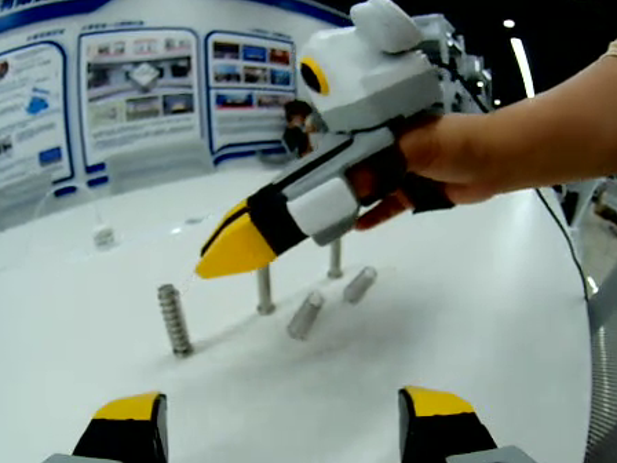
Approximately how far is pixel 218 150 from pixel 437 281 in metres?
2.299

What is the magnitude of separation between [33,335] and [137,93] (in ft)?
6.879

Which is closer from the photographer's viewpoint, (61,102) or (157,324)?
(157,324)

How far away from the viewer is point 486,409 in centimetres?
13.8

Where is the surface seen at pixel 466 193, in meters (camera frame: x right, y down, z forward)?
(0.109, -0.028, 0.181)

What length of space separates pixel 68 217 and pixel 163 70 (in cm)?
168.8

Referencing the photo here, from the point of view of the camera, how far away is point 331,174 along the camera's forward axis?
0.463 ft

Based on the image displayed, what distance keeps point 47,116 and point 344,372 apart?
7.277ft

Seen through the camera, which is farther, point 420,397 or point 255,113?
point 255,113

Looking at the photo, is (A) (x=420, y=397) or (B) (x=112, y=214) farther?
(B) (x=112, y=214)

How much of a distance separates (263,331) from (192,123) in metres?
2.243

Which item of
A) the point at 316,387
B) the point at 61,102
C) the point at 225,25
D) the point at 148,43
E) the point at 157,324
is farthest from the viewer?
the point at 225,25

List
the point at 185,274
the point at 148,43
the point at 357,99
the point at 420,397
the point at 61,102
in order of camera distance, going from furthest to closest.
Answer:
the point at 148,43 > the point at 61,102 > the point at 185,274 > the point at 357,99 > the point at 420,397

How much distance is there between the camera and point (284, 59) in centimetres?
249.5

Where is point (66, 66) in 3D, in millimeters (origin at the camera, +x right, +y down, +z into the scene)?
(-1571, -1190, 1233)

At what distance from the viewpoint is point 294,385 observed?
17.1 cm

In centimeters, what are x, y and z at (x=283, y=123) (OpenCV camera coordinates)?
(-22.6, -104.3, 267.7)

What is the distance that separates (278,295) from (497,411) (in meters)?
0.216

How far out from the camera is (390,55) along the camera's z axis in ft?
0.452

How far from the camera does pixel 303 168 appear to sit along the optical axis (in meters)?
0.191

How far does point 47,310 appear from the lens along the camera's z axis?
0.727 ft

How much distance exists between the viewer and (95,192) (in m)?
1.646

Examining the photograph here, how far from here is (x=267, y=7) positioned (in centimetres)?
219.2
